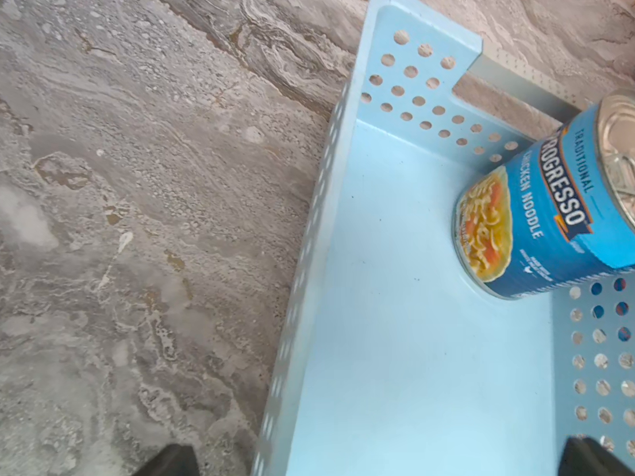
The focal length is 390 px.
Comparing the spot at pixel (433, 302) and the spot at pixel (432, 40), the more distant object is the spot at pixel (433, 302).
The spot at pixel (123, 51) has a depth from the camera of 226 mm.
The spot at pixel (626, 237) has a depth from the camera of 150 mm.
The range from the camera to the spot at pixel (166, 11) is 240 mm.
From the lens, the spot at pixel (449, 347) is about 227 mm away.
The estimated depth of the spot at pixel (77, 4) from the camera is 227 mm.
